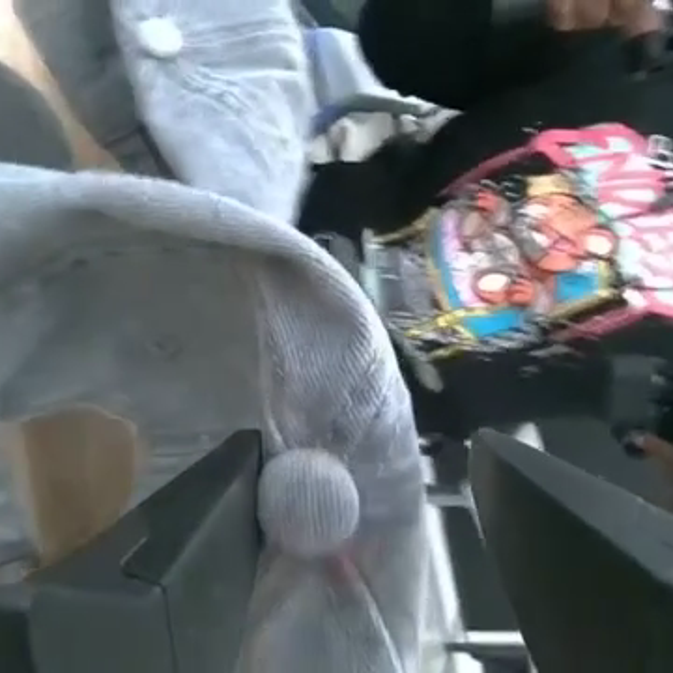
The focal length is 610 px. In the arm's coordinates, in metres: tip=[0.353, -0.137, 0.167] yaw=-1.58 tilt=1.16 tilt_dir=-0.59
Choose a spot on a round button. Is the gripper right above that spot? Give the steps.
Round button: at (309, 496)
Going straight down, the gripper lands at: (360, 449)
Offset right in the picture: about -0.011 m
Offset up in the picture: about -0.010 m
Picture right, in the arm's axes = (cos(yaw), sin(yaw)) = (cos(-1.58), sin(-1.58)) = (-0.009, -1.000)
Picture up, in the arm's axes = (-sin(yaw), cos(yaw)) = (1.000, -0.009)
Move = offset right * picture right + offset up * picture up = -0.011 * (-0.009, -1.000) + (-0.010) * (1.000, -0.009) = (-0.010, 0.011) m
New position = tip + move = (0.353, -0.137) + (-0.010, 0.011) = (0.343, -0.126) m
Distance to move = sqrt((-0.010)^2 + 0.011^2) = 0.015 m
Lined up (within 0.02 m)? 0.015 < 0.02, so yes
